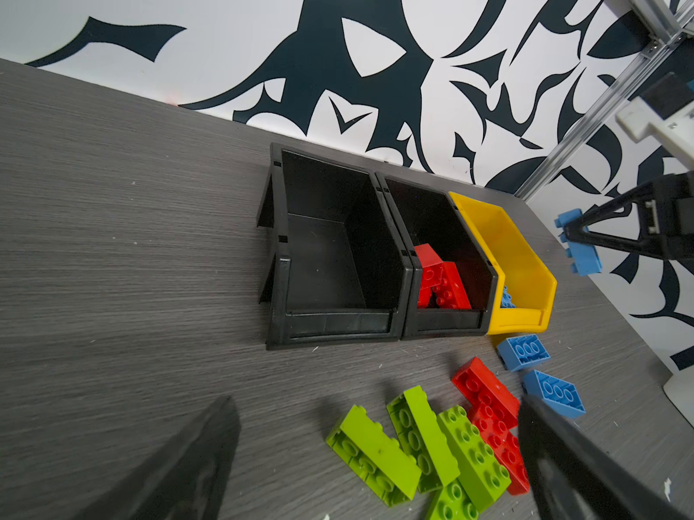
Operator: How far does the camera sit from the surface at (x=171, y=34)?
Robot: Maybe 398 millimeters.
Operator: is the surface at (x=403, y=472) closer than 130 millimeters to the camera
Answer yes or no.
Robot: no
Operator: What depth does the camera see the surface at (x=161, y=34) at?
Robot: Maybe 397 millimeters.
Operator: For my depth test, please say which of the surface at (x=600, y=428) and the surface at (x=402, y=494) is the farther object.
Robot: The farther one is the surface at (x=600, y=428).
